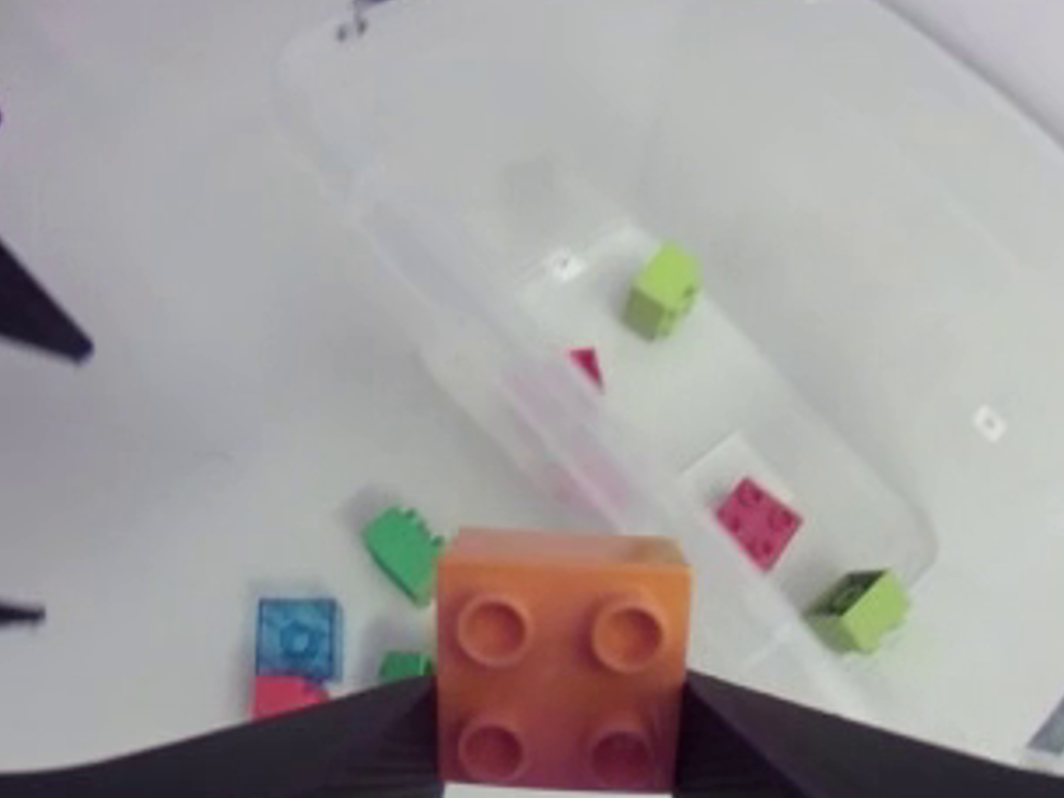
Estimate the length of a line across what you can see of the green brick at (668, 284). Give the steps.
True size ≈ 4.2 cm
Edges: (637, 331), (688, 255)
Size in the image = √((688 - 637)² + (331 - 255)²) = 92 px
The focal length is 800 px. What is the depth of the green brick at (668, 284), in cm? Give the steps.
Distance from the camera = focal length · true size / size in the image = 800 · 4.2 / 92 = 36.5 cm
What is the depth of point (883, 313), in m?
0.296
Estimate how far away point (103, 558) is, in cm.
31.7
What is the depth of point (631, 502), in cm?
16.4
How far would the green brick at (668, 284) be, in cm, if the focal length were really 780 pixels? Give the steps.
Distance from the camera = focal length · true size / size in the image = 780 · 4.2 / 92 = 35.6 cm
